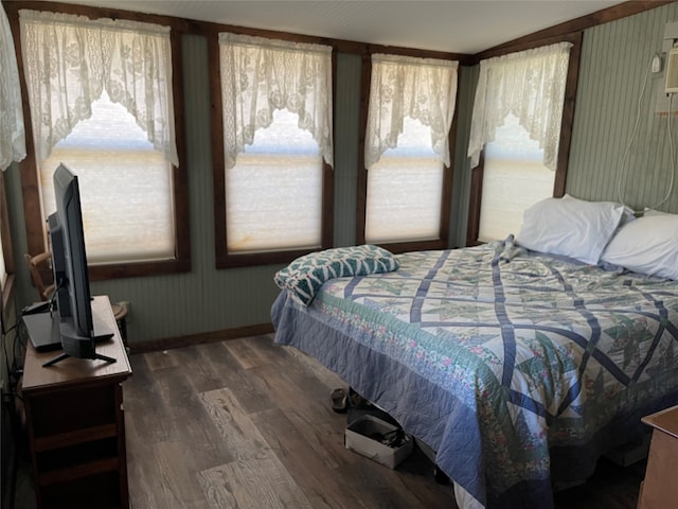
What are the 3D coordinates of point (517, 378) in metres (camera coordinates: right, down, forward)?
(0.61, 0.42, 1.71)

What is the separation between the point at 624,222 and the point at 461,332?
183 centimetres

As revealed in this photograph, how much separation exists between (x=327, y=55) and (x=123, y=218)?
1891 mm

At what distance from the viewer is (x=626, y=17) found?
10.3 ft

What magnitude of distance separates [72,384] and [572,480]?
184 cm

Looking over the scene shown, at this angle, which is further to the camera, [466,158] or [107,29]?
[466,158]

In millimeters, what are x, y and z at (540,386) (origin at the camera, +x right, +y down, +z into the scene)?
(701, 458, 1747)

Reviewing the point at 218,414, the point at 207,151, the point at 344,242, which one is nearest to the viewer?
the point at 218,414

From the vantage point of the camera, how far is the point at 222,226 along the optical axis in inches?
146

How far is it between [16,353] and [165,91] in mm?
1808

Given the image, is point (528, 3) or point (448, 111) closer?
point (528, 3)

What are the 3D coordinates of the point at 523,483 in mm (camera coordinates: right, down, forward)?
(642, 793, 1749)

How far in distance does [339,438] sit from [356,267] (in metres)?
0.88

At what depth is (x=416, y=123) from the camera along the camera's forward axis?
14.0 ft

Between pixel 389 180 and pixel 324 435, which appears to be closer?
pixel 324 435

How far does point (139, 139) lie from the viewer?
3.34 meters

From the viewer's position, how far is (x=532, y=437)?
5.60 ft

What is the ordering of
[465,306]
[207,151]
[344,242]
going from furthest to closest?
[344,242], [207,151], [465,306]

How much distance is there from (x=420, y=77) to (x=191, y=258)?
234 centimetres

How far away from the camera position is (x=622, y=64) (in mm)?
3209

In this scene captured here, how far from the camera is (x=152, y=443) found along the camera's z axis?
246 cm

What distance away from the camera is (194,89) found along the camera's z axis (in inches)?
136

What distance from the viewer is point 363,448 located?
236cm
